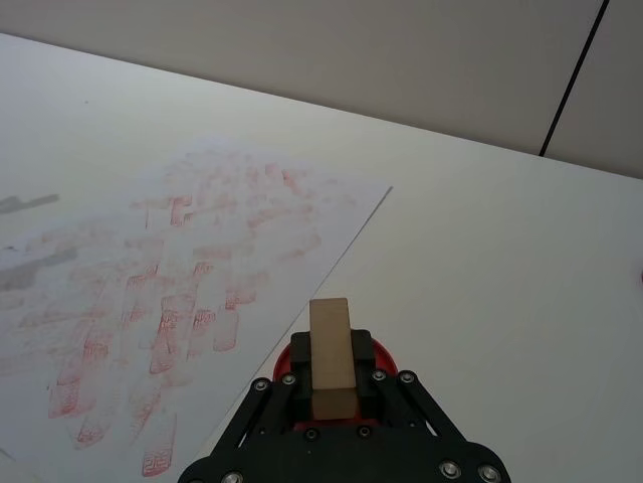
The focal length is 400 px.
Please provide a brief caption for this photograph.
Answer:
Robot gripper near stamped paper
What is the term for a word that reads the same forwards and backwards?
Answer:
Palindrome
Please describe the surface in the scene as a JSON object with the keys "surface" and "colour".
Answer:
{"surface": "tabletop", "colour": "white"}
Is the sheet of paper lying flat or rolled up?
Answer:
Lying flat
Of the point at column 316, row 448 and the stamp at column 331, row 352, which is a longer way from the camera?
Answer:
stamp at column 331, row 352
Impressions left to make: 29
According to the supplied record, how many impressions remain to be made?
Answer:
29 impressions
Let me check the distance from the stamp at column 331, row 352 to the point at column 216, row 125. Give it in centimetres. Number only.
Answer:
35.0
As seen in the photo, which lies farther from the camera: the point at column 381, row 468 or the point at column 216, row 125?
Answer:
point at column 216, row 125
